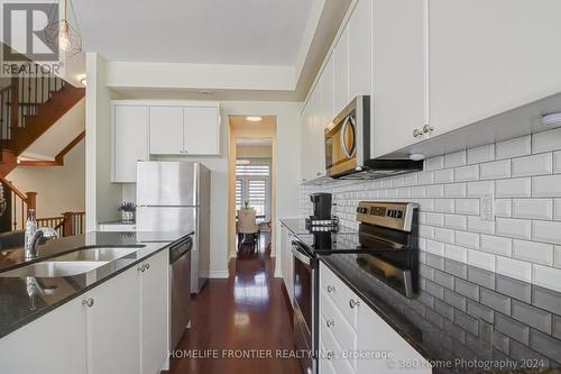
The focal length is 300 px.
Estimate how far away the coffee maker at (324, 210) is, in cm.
263.3
